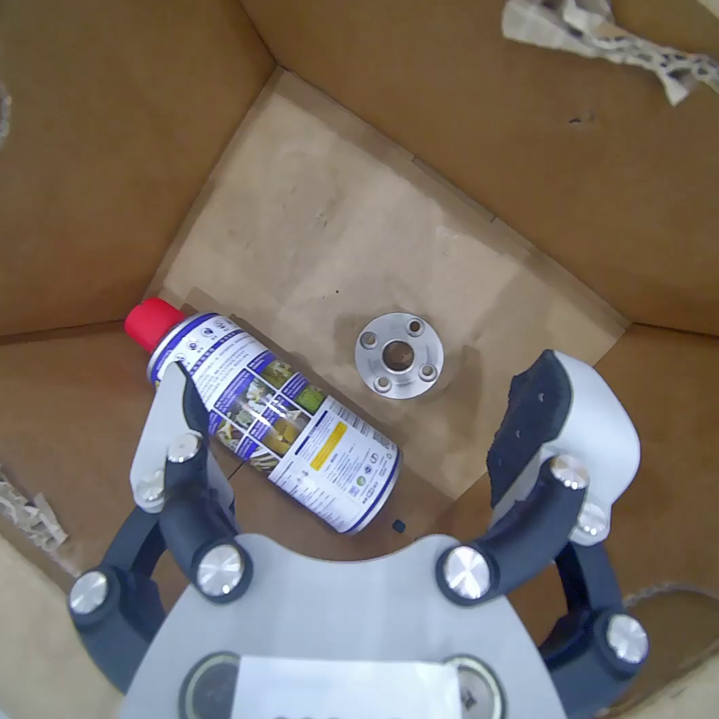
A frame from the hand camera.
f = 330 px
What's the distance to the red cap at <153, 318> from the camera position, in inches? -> I'd say 7.9 inches.
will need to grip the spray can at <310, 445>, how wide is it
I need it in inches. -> Somewhere near 2.3 inches.
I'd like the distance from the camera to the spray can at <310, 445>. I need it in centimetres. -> Close to 18.3 centimetres.
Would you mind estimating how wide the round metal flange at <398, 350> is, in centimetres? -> About 5.5 centimetres, judging by the image.
